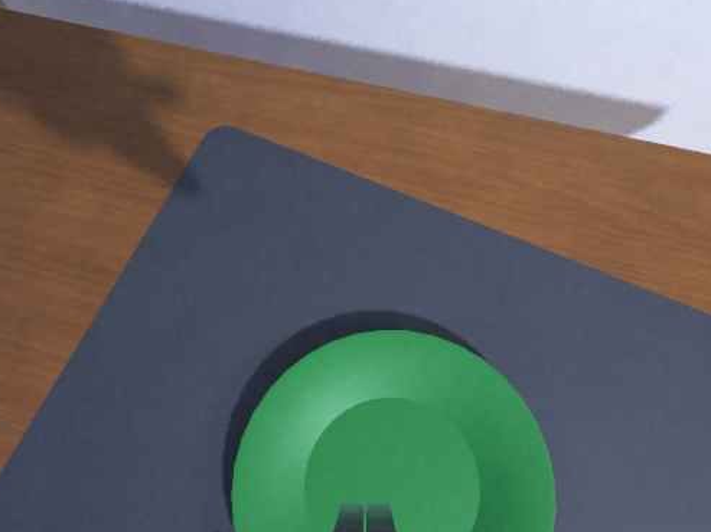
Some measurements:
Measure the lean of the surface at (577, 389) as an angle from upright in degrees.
90°

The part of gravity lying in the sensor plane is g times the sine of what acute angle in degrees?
20°

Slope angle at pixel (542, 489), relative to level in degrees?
16°

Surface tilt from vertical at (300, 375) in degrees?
73°

